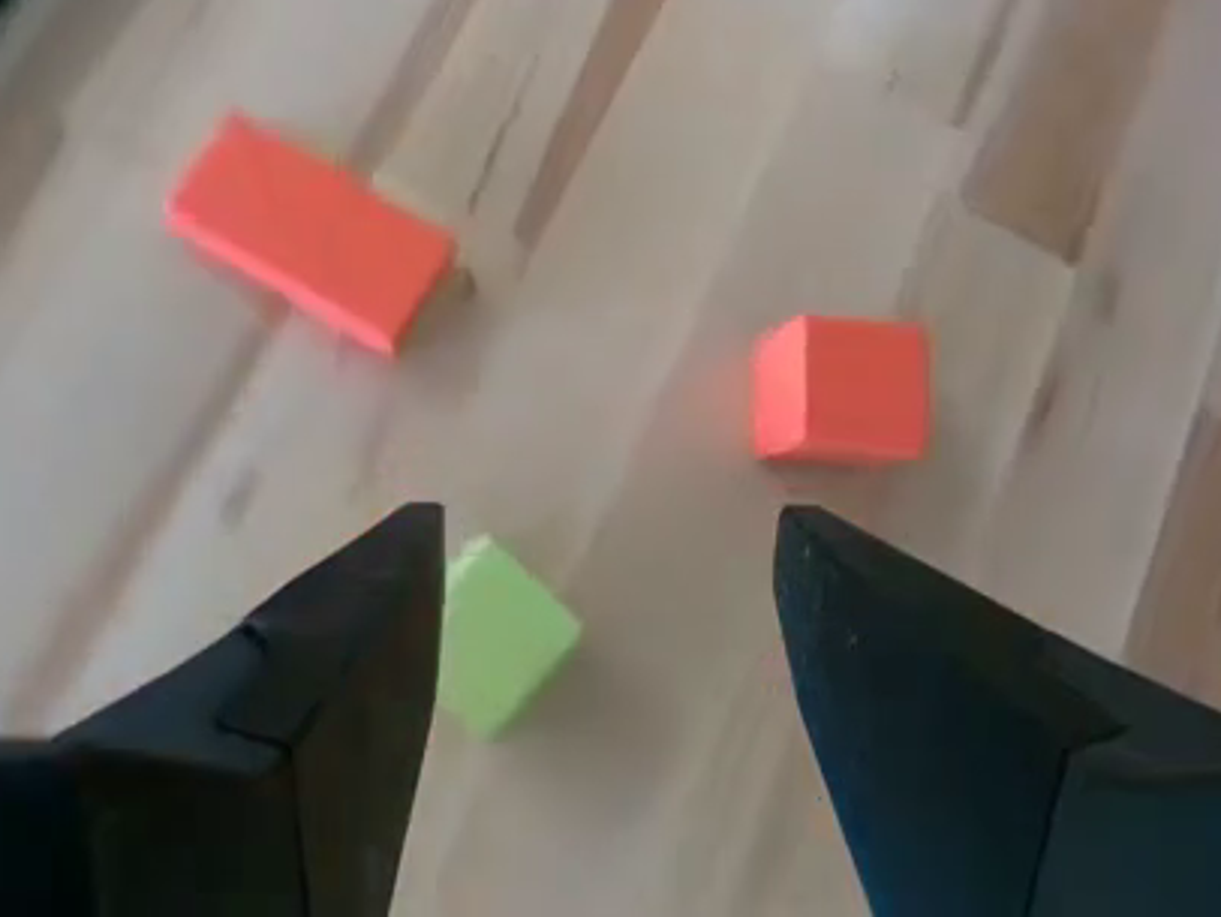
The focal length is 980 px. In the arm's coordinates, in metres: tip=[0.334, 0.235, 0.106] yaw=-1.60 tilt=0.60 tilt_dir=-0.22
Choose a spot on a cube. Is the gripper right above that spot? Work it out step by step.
Cube: pixel (509, 635)
Spot straight below the gripper: (532, 586)
Error right in the image ≈ -0.005 m
Error up in the image ≈ -0.009 m
Image right, in the arm's axes = (cos(yaw), sin(yaw)) = (cos(-1.60), sin(-1.60)) = (-0.029, -1.000)
Image up, in the arm's axes = (-sin(yaw), cos(yaw)) = (1.000, -0.029)
Move = error right × image right + error up × image up = -0.005 × (-0.029, -1.000) + (-0.009) × (1.000, -0.029) = (-0.009, 0.005) m
New position = tip + move = (0.334, 0.235) + (-0.009, 0.005) = (0.325, 0.240) m
Length of the move = √((-0.009)² + 0.005²) = 0.010 m
Lined up (within 0.02 m)? 0.010 < 0.02, so yes
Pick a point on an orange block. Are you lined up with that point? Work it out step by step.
Orange block: pixel (287, 220)
Spot straight below the gripper: (532, 586)
Error right in the image ≈ -0.054 m
Error up in the image ≈ 0.081 m
Image right, in the arm's axes = (cos(yaw), sin(yaw)) = (cos(-1.60), sin(-1.60)) = (-0.029, -1.000)
Image up, in the arm's axes = (-sin(yaw), cos(yaw)) = (1.000, -0.029)
Move = error right × image right + error up × image up = -0.054 × (-0.029, -1.000) + 0.081 × (1.000, -0.029) = (0.083, 0.052) m
New position = tip + move = (0.334, 0.235) + (0.083, 0.052) = (0.417, 0.287) m
Length of the move = √(0.083² + 0.052²) = 0.098 m
Lined up (within 0.02 m)? 0.098 ≥ 0.02, so no
